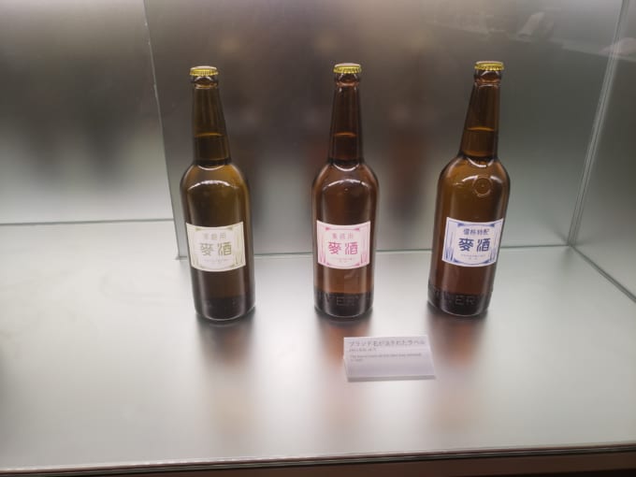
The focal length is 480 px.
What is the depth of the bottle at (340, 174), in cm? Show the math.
Edge pixels: (345, 62), (343, 319)
Actual size ~ 29.8 cm
Size in pixels = sqrt((345 - 343)**2 + (319 - 62)**2) = 257 px
Distance = focal length * actual size / size in pixels = 480 * 29.8 / 257 = 55.7 cm
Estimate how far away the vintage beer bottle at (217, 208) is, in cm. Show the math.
Edge pixels: (198, 65), (230, 320)
Actual size ~ 29.6 cm
Size in pixels = sqrt((230 - 198)**2 + (320 - 65)**2) = 257 px
Distance = focal length * actual size / size in pixels = 480 * 29.6 / 257 = 55.3 cm
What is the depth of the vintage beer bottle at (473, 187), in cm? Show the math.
Edge pixels: (488, 60), (458, 316)
Actual size ~ 29.8 cm
Size in pixels = sqrt((488 - 458)**2 + (316 - 60)**2) = 258 px
Distance = focal length * actual size / size in pixels = 480 * 29.8 / 258 = 55.4 cm
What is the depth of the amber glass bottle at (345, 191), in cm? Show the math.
Edge pixels: (345, 63), (345, 319)
Actual size ~ 29.7 cm
Size in pixels = 319 - 63 = 256 px
Distance = focal length * actual size / size in pixels = 480 * 29.7 / 256 = 55.7 cm
